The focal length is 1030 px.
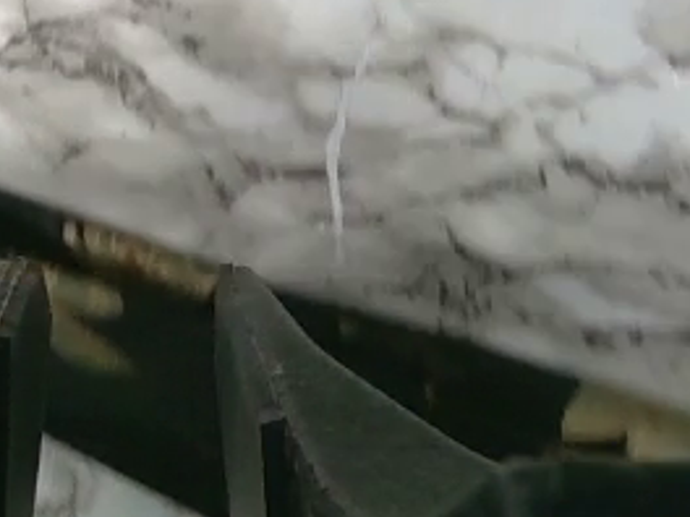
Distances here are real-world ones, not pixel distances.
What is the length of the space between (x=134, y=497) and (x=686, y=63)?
13.9 centimetres

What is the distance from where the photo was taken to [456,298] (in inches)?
7.15

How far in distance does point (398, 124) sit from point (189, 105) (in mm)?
41

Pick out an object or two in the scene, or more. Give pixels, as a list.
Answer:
- tie strip (131, 372)

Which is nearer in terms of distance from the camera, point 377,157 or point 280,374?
point 280,374

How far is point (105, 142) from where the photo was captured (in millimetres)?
199

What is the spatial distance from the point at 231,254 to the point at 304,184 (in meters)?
0.02

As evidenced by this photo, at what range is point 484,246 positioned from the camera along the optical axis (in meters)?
0.18

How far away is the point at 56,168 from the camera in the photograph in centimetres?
20.5

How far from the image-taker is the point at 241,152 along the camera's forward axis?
0.620ft

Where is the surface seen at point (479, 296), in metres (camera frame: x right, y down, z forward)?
(0.022, 0.006, 0.180)

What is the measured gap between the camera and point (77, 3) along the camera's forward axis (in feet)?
0.63

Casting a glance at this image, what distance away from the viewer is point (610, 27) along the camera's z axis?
0.526 ft

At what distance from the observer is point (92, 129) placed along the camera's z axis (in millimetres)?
199

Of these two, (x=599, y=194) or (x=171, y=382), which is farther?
(x=171, y=382)

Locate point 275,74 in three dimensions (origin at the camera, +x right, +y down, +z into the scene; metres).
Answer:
(-0.012, -0.033, 0.182)

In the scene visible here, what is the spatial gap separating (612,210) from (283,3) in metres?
0.06

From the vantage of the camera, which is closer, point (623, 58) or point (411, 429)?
point (411, 429)
